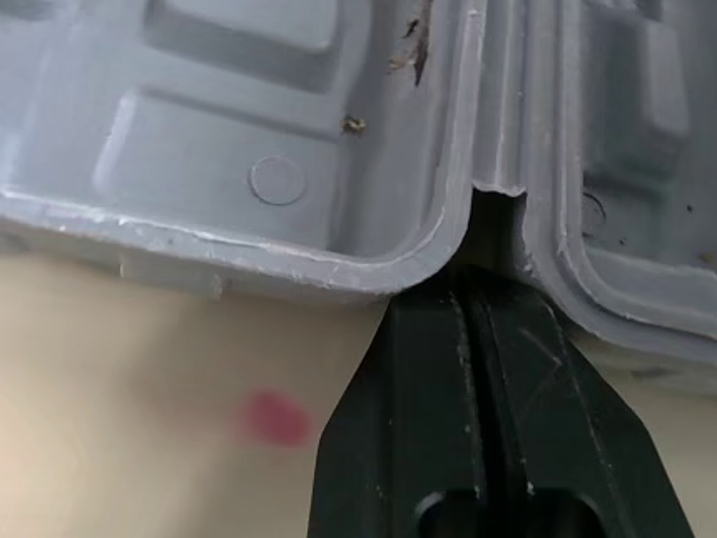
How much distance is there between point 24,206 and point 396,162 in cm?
4.7

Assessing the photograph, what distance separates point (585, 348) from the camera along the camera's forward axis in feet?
0.30

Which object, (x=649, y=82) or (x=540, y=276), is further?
(x=649, y=82)

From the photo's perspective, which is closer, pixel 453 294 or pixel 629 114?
pixel 453 294

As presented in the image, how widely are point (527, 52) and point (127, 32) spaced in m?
0.06

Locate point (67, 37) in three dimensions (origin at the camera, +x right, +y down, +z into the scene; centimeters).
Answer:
(-4.2, -3.4, 9.6)

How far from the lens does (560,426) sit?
0.06 metres

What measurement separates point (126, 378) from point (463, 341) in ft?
0.16

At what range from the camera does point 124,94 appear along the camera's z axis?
95 mm

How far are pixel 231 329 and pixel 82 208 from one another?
1.20 inches

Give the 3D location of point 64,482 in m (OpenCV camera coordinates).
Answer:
(-0.038, 0.028, 0.090)

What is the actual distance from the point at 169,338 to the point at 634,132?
3.25 inches

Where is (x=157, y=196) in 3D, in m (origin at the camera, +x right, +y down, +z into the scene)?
(-0.027, -0.010, 0.091)

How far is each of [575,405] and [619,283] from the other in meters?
0.03

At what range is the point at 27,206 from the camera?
0.07 m

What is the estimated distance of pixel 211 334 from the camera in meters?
0.10

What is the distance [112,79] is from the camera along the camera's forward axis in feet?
0.31

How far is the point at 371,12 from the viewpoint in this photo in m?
0.10

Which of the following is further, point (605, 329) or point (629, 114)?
point (629, 114)

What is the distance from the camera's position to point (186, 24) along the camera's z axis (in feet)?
0.33

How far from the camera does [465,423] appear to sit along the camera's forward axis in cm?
6.4
